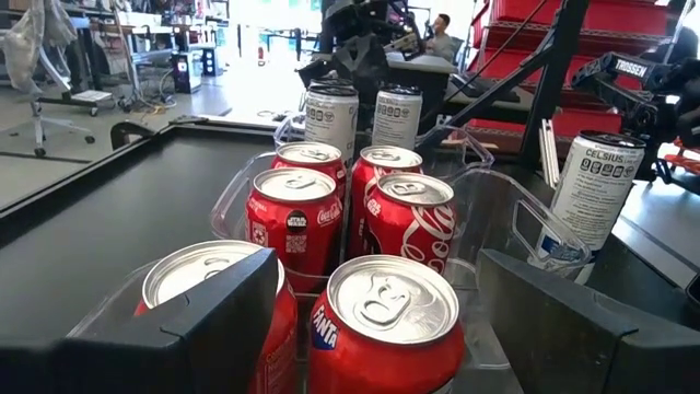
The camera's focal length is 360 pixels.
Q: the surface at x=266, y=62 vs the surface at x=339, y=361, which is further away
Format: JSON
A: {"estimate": "surface at x=266, y=62"}
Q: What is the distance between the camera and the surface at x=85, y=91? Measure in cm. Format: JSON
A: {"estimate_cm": 372.3}
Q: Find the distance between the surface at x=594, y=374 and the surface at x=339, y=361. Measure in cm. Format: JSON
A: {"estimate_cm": 8.5}
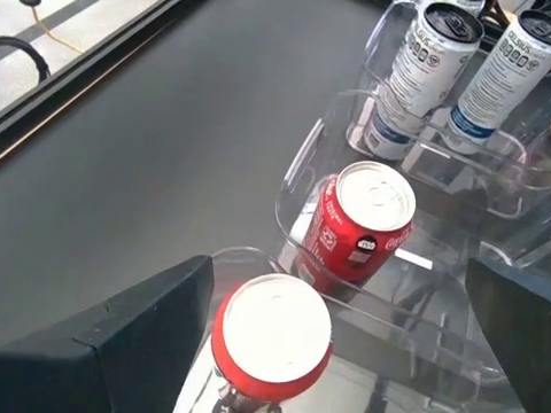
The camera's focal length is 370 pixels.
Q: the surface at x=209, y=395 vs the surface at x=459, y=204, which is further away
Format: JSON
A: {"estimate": "surface at x=459, y=204"}
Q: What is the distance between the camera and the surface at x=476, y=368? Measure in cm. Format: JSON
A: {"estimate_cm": 30.8}
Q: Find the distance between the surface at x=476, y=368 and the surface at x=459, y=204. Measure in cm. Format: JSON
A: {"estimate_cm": 17.6}
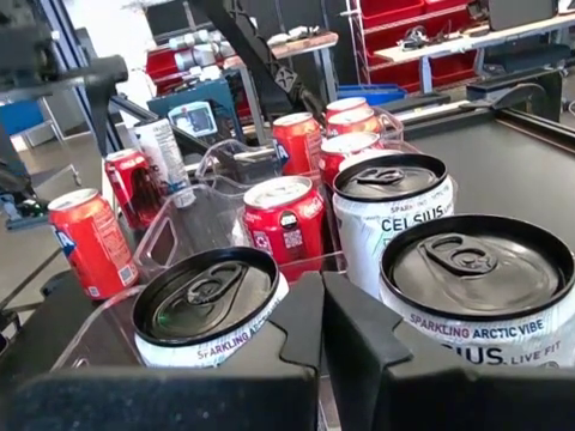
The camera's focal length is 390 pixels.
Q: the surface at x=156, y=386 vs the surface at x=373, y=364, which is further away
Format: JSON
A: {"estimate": "surface at x=373, y=364"}
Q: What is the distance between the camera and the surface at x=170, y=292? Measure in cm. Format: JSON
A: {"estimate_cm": 14.3}
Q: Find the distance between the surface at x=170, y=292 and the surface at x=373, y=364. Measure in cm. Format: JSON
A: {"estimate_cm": 9.8}
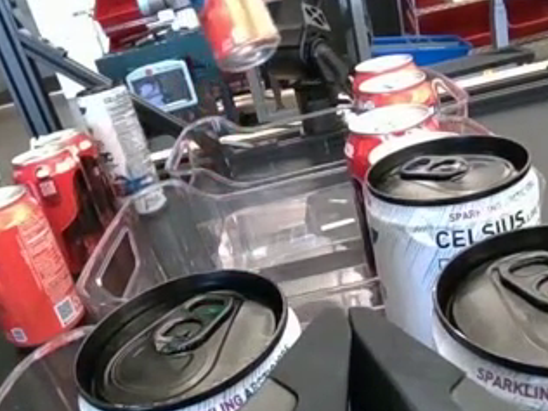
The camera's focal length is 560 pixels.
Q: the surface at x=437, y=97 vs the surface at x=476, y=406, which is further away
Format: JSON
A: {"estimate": "surface at x=437, y=97"}
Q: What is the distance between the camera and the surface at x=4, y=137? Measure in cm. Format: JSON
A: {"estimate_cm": 437.7}
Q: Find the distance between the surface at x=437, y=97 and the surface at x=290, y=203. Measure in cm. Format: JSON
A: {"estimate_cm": 15.6}
